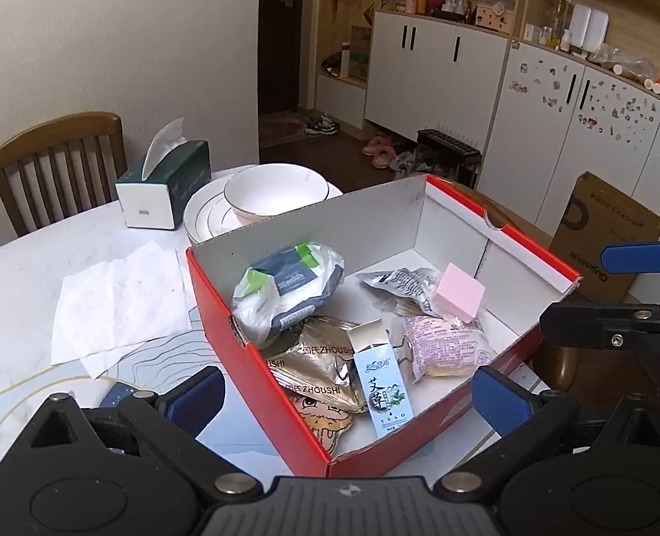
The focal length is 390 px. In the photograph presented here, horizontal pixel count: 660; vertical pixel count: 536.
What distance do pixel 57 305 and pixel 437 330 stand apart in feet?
1.388

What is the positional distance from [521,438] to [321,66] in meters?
3.161

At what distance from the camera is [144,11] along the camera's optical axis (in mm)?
845

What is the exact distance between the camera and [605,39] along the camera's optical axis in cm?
128.5

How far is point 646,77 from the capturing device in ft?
3.556

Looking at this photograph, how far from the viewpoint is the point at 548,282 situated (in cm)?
32.2

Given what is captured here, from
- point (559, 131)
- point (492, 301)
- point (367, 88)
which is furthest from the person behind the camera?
point (367, 88)

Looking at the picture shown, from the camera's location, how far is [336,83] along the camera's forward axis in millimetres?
2687

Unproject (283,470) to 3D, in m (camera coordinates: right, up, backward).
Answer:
(-0.037, -0.156, -0.267)

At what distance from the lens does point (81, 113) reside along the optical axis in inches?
34.12

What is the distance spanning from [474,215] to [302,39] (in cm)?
296.2

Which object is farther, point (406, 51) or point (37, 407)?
point (406, 51)

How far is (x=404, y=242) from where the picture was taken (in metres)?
0.468

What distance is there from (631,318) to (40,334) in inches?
19.77

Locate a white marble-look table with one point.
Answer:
(3, 305)

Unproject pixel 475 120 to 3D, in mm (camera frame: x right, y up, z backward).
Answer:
(769, 799, -1856)

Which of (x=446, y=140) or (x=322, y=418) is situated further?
(x=446, y=140)

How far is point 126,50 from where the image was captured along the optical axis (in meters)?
0.887
